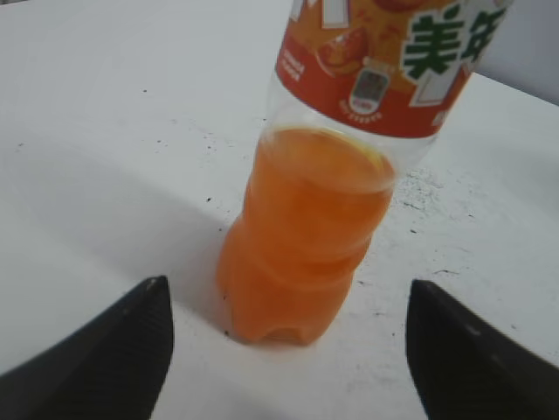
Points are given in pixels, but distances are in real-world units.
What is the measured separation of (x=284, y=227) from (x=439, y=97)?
6.9cm

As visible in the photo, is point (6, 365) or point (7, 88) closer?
point (6, 365)

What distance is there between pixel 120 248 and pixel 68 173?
0.218 ft

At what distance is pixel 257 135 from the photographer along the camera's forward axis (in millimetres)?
329

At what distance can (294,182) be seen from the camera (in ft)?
0.494

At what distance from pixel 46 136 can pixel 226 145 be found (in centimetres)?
11.4

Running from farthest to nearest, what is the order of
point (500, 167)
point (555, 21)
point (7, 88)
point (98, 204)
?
1. point (555, 21)
2. point (500, 167)
3. point (7, 88)
4. point (98, 204)

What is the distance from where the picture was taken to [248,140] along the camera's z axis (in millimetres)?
320

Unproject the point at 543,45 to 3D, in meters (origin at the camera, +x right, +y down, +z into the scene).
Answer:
(0.339, -0.193, 0.557)

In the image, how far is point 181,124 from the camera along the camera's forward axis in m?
0.316

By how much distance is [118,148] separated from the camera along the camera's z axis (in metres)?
0.280

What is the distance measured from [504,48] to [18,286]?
610 millimetres

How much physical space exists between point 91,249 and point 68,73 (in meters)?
0.186

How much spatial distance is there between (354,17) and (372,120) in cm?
3.0

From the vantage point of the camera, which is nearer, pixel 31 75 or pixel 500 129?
pixel 31 75

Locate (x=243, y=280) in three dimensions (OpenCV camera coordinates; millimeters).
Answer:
(-16, 36, 184)

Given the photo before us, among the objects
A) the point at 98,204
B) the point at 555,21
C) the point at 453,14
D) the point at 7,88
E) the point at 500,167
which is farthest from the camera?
the point at 555,21

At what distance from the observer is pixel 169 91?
1.147 ft

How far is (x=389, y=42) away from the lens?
4.56 inches

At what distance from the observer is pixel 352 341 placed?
0.686 feet

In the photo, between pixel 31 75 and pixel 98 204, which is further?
pixel 31 75

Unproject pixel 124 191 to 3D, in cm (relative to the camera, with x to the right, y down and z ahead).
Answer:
(-9.0, -0.3, 25.1)

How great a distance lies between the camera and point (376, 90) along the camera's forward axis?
124 mm
